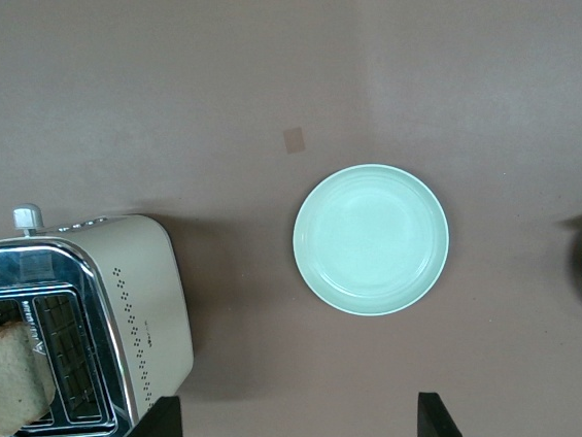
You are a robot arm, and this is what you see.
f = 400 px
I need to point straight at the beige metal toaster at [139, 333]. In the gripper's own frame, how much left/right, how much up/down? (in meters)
0.193 meters to the left / 0.049 meters down

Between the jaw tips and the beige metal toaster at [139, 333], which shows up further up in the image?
the beige metal toaster at [139, 333]

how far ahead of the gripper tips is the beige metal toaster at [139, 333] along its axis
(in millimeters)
around 261 millimeters

